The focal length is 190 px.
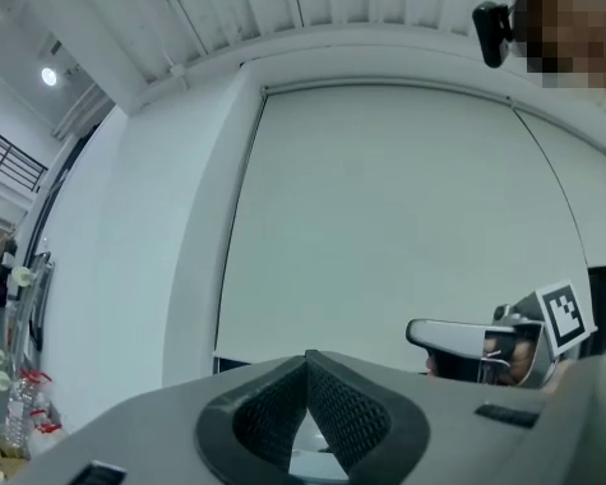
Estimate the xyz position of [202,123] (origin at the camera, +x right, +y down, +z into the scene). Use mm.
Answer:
(-453, -551, 752)

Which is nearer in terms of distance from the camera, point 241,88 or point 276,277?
point 276,277

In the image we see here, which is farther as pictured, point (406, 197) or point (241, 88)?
point (241, 88)

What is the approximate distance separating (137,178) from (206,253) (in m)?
0.58

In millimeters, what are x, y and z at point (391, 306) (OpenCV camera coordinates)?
(266, 191, 527)

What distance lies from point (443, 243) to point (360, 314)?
37.3 cm

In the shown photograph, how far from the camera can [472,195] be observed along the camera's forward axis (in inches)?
23.86

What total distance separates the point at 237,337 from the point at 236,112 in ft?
3.12

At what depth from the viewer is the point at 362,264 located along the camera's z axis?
59.2cm

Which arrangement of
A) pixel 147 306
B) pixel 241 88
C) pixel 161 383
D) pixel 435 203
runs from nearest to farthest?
pixel 161 383, pixel 147 306, pixel 435 203, pixel 241 88

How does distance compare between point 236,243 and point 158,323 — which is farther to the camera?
point 236,243

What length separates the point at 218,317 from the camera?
2.032 ft

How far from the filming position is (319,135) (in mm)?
850

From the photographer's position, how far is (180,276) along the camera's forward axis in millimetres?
491

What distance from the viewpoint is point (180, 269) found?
493 millimetres

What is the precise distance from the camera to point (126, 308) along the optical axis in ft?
1.54

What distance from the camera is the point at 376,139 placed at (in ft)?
2.57

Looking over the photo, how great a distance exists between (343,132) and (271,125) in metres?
0.39

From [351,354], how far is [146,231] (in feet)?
2.58

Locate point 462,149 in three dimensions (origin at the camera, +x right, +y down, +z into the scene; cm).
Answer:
(72.1, -43.8, 69.3)

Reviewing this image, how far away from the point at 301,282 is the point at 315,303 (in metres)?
0.08

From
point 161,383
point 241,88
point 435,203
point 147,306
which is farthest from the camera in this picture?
point 241,88

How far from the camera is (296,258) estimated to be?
642 millimetres
